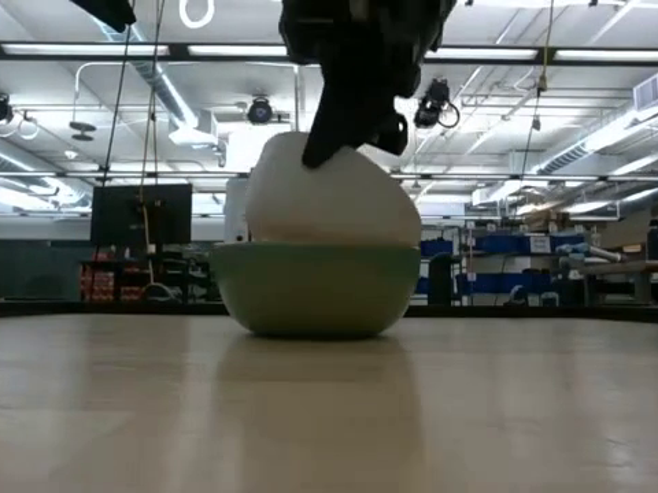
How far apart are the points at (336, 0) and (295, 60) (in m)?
0.063
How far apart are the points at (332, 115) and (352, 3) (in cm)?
6.7
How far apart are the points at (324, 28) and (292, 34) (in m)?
0.027
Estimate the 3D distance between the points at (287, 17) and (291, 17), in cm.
0.3
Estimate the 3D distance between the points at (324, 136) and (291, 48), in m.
0.102
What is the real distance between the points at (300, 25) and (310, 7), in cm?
1.4
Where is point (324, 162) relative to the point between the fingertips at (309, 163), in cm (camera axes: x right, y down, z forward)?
1.0, -0.1, 0.2
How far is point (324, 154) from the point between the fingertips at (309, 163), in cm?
1.3
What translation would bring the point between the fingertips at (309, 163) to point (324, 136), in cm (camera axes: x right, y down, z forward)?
1.0, -1.7, -0.7
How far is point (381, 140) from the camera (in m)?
0.400
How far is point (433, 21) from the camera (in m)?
0.315
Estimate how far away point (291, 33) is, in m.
0.341
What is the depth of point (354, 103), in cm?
29.6
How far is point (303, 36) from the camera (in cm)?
34.1
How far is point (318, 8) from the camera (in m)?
0.320
